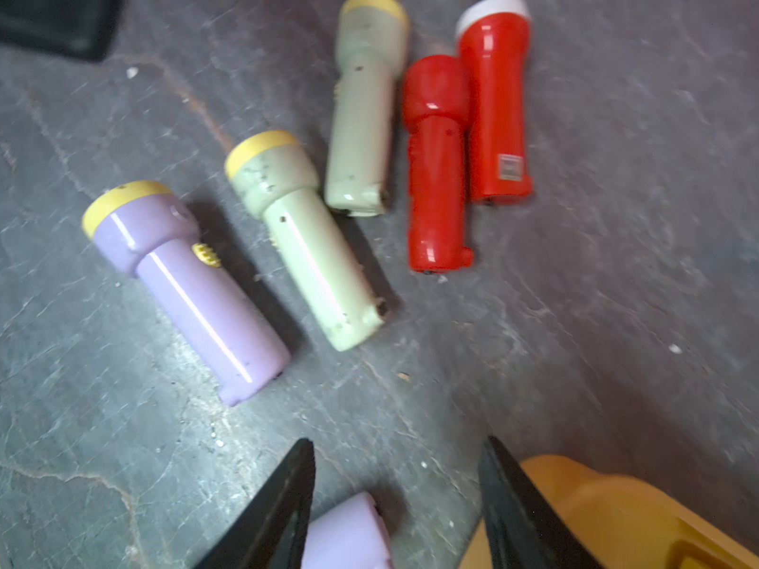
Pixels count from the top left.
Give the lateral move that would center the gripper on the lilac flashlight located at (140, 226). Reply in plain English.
That's 12.8 cm to the left.
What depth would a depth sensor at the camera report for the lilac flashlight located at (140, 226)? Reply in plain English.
Approximately 16.1 cm.
